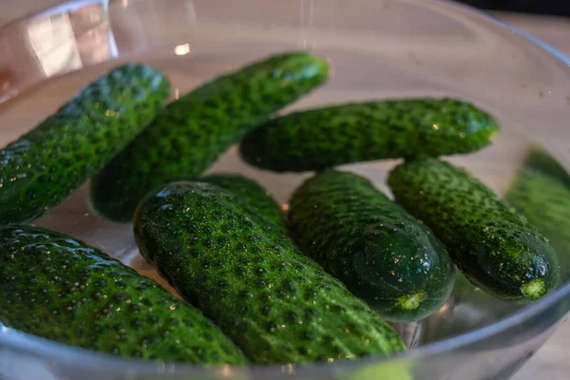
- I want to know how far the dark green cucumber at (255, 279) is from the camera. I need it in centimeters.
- 28.8 centimeters.
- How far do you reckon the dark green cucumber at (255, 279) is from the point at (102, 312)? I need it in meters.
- 0.047 meters.
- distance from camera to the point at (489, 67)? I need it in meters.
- 0.410 meters.
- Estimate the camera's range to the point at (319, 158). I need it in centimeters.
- 37.8 centimeters.
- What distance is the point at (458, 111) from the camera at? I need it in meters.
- 0.376 meters.
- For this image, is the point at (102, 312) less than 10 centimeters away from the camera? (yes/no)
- No.
